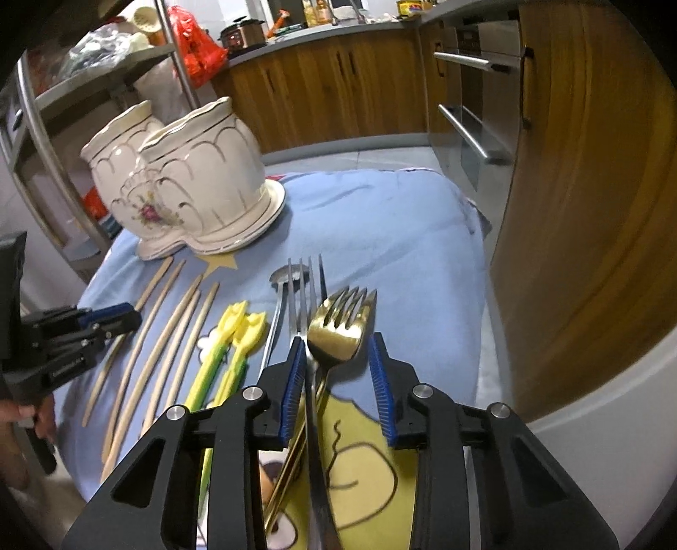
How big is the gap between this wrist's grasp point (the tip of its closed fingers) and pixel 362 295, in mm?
34

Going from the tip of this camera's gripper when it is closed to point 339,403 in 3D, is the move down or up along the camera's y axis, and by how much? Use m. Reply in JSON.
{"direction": "down", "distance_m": 0.023}

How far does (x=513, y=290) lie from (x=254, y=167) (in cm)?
53.2

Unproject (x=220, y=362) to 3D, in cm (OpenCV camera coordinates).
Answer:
(-7.2, 5.0, 14.1)

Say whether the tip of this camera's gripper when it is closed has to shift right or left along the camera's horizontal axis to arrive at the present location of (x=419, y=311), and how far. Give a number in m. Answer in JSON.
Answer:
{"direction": "right", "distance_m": 0.043}

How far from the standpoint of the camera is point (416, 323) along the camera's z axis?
0.134 meters

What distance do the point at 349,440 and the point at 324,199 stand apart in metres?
0.188

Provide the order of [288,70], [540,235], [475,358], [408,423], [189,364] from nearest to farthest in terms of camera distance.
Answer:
[408,423], [475,358], [189,364], [540,235], [288,70]

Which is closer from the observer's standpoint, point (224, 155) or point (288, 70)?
point (224, 155)

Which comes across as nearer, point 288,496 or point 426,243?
point 288,496

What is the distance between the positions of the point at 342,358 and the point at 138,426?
0.151 metres

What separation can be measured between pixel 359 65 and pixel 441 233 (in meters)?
1.369

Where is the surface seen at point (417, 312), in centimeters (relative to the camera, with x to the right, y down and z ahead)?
(4.3, 1.8, 13.8)

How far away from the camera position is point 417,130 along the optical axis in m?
1.283

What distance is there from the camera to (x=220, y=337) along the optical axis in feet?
0.479

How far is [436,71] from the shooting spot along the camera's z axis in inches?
30.17

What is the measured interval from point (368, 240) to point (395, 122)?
1.415m

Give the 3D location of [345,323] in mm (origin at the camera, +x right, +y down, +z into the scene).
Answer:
(3, 21, 127)

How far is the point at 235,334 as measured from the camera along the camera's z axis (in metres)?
0.150

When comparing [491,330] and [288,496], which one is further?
[491,330]

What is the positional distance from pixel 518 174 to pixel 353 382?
48.2 centimetres

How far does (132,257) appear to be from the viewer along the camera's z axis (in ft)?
0.795

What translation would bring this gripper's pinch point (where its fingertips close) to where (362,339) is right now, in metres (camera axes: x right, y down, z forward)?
(0.011, -0.005, 0.005)

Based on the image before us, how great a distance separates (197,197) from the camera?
0.489 feet

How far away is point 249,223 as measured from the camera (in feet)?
0.609

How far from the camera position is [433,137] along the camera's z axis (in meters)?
1.192

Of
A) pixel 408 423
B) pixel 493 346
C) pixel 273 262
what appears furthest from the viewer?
pixel 493 346
